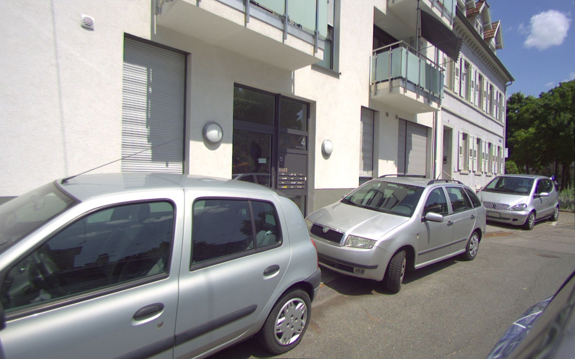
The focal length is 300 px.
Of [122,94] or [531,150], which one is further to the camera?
[531,150]

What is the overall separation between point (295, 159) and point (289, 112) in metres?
2.42

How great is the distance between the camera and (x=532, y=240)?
717cm

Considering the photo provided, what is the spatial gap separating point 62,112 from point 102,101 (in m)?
0.52

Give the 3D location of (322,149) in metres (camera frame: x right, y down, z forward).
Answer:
(1.01, -0.66, 7.64)

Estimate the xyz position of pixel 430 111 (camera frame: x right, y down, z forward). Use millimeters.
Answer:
(5933, -2499, 11993)

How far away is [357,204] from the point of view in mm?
4800

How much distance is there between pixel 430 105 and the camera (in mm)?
10107

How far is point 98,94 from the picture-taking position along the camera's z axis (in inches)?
170

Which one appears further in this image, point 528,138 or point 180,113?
point 528,138

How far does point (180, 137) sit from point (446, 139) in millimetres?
13264

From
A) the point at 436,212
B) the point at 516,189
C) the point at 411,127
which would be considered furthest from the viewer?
the point at 411,127

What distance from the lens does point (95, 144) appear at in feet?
14.2

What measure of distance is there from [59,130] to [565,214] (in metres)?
16.4

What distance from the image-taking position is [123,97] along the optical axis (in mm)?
4761

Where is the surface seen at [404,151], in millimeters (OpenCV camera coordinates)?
(4467, -870, 11000)

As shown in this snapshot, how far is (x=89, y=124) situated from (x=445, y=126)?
561 inches

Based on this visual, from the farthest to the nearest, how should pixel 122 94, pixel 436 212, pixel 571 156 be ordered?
1. pixel 571 156
2. pixel 122 94
3. pixel 436 212

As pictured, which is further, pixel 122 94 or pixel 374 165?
pixel 374 165

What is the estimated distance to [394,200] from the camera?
232 inches

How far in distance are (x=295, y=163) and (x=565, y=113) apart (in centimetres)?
3450

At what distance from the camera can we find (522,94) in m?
47.5

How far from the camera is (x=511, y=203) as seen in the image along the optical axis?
9.09 meters
